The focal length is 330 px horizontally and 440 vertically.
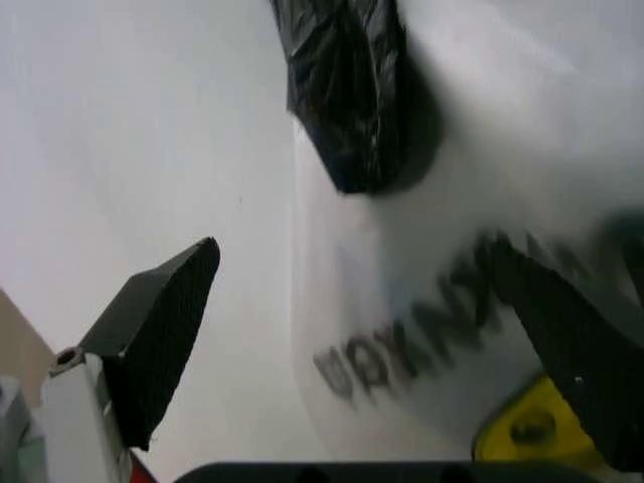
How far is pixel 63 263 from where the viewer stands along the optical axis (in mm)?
462

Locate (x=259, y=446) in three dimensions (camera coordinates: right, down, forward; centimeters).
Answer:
(-7.4, 18.9, 40.7)

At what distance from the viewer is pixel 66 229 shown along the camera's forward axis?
0.416m

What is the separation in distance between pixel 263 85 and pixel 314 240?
79 mm

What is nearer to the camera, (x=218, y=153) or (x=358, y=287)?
(x=358, y=287)

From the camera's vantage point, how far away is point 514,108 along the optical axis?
0.414 ft

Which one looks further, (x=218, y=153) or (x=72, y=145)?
(x=72, y=145)

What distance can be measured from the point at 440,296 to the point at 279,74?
0.134 m

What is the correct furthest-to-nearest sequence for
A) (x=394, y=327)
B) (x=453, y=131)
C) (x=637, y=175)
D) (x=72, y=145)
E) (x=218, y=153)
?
(x=72, y=145) > (x=218, y=153) > (x=394, y=327) > (x=453, y=131) > (x=637, y=175)

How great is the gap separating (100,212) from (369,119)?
33.8cm

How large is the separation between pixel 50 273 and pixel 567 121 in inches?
25.36

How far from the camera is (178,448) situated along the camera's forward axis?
1.829 ft

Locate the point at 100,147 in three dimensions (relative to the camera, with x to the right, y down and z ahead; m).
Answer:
(-0.209, -0.070, 0.309)

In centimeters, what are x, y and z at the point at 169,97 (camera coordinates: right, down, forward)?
(-11.1, -8.2, 24.1)

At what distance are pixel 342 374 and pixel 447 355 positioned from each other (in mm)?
71

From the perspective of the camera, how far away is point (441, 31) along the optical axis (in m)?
0.133

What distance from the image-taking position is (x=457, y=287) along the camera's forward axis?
0.580 ft

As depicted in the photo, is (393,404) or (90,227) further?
(90,227)

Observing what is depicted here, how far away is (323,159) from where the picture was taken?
0.520 ft

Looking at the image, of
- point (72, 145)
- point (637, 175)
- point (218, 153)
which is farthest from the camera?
point (72, 145)

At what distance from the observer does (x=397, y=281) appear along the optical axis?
184 millimetres

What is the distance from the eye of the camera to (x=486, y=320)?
17.7 centimetres

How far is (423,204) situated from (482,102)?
4.8 centimetres
